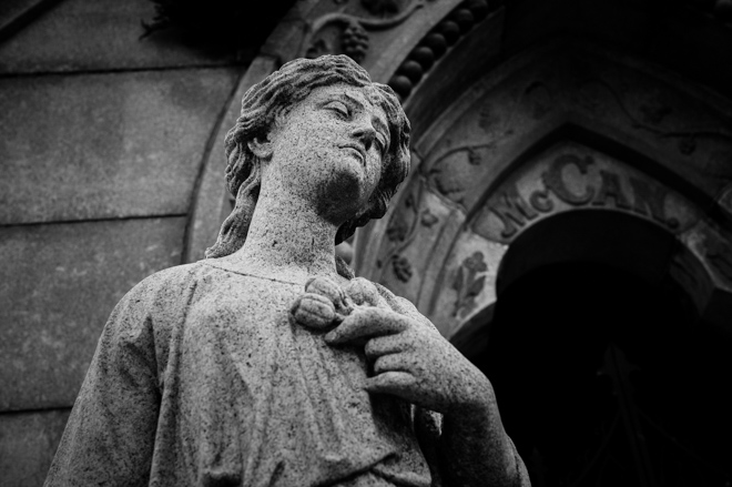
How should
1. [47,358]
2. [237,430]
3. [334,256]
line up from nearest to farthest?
[237,430] → [334,256] → [47,358]

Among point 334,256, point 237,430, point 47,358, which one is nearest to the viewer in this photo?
point 237,430

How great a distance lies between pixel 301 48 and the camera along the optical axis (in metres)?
5.35

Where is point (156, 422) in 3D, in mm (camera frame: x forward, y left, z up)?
(2834, 503, -430)

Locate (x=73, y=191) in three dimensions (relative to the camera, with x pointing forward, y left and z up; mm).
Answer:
(5027, 1248, 223)

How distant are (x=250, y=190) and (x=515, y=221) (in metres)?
2.74

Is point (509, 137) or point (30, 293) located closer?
point (30, 293)

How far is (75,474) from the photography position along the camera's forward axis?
2.75 meters

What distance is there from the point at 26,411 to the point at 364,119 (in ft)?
6.35

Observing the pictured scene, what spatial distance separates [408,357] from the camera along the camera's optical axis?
2.74 meters

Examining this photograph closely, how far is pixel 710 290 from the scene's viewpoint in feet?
18.7

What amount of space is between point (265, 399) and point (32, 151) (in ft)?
9.65

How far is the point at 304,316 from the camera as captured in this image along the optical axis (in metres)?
2.81

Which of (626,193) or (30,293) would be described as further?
(626,193)

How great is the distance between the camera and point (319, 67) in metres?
3.39

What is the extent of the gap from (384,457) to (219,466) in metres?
0.37

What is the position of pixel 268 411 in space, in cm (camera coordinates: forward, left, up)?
(264, 22, -38)

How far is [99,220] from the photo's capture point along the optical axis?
492 centimetres

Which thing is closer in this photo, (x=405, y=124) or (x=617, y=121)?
(x=405, y=124)

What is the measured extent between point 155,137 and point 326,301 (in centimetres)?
257

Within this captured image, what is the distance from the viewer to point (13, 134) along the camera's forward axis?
5.28m

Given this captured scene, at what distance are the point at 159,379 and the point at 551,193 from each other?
3539 mm

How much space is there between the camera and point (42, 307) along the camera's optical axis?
466 cm
